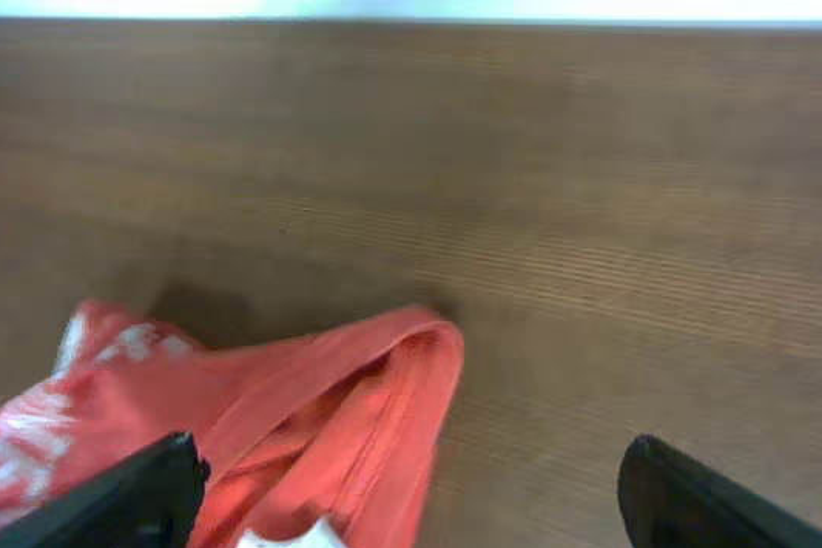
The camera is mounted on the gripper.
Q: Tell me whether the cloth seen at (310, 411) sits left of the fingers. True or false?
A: True
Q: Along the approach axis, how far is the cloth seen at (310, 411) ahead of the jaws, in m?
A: 0.092
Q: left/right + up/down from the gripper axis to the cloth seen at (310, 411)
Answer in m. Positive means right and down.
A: -0.042, 0.065
